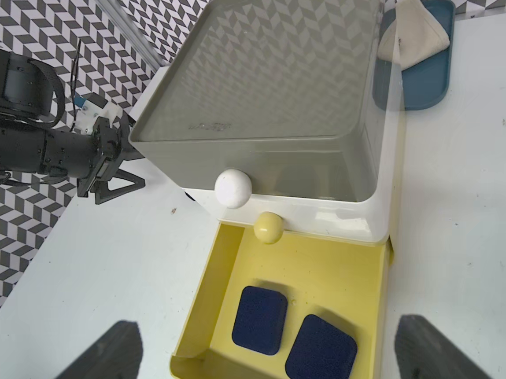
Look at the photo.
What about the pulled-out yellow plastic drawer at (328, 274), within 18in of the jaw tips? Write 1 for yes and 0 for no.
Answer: 1
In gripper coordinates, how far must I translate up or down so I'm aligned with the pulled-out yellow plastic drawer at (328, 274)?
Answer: down: 6.5in
